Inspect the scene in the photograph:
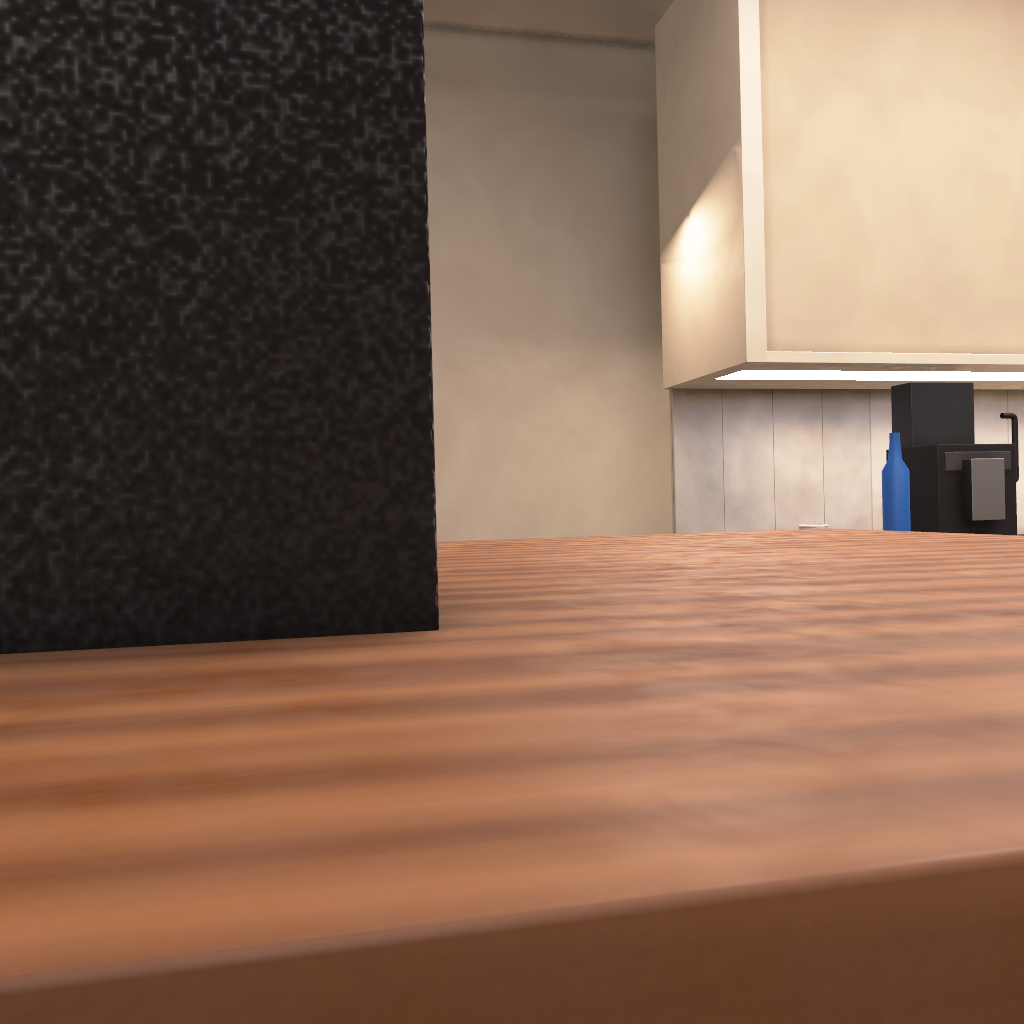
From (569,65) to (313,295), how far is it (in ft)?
11.667

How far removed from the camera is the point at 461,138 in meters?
3.434

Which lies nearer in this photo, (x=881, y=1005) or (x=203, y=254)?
(x=881, y=1005)

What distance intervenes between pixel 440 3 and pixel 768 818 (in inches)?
142.33

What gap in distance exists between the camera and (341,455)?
35.8cm

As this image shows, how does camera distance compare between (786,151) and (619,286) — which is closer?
(786,151)

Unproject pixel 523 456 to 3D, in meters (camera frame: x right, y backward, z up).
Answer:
(0.043, -3.489, 0.206)

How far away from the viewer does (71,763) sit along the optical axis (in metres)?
0.184

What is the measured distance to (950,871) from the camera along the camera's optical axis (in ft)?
0.409

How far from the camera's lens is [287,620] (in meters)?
0.354

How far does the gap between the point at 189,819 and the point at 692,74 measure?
2.991 meters

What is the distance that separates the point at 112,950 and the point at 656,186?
377.6 centimetres

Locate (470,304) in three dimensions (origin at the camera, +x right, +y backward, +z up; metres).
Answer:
(-0.152, -3.443, 0.758)

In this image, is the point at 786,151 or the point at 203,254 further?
the point at 786,151

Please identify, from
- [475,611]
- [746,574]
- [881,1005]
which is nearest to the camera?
[881,1005]

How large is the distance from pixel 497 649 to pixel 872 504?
3.119 metres

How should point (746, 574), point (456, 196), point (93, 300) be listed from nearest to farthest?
point (93, 300), point (746, 574), point (456, 196)

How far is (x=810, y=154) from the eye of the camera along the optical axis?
100.97 inches

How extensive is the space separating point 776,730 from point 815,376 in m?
2.770

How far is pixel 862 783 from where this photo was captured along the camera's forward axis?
0.159 metres

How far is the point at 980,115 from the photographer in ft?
8.802

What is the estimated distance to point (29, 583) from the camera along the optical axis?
0.334 m

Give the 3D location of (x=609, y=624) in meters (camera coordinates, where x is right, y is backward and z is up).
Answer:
(0.038, -0.371, -0.044)
